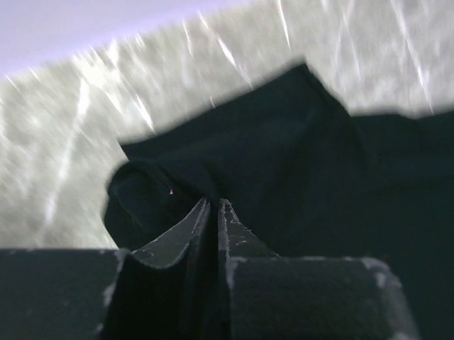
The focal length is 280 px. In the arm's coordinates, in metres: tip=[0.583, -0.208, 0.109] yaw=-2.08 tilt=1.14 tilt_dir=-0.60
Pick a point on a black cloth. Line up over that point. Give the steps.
Black cloth: pixel (323, 182)
Going straight down, the gripper lands at: (200, 218)
Error right in the image ≈ 0.105 m
Error up in the image ≈ 0.032 m
Image right, in the arm's axes = (cos(yaw), sin(yaw)) = (cos(-2.08), sin(-2.08)) = (-0.487, -0.873)
Image up, in the arm's axes = (-sin(yaw), cos(yaw)) = (0.873, -0.487)
Move = error right × image right + error up × image up = 0.105 × (-0.487, -0.873) + 0.032 × (0.873, -0.487) = (-0.023, -0.107) m
Target = tip + move = (0.583, -0.208) + (-0.023, -0.107) = (0.560, -0.315) m
Length of the move = √((-0.023)² + (-0.107)²) = 0.109 m
Lined up before the move (within 0.02 m)? 0.109 ≥ 0.02, so no
